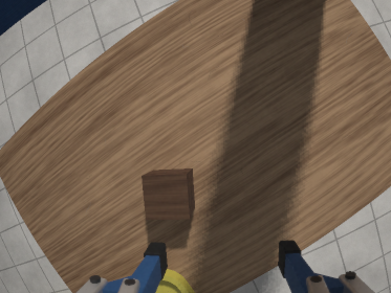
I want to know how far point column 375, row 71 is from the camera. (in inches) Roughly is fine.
Close to 10 in.

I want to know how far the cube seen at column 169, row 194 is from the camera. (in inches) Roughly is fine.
Close to 10 in.

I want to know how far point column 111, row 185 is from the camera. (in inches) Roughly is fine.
Close to 12 in.

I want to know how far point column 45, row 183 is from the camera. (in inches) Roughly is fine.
Close to 12 in.

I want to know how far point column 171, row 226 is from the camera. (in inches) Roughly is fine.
Close to 11 in.

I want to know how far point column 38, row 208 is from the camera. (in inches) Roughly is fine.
Close to 12 in.

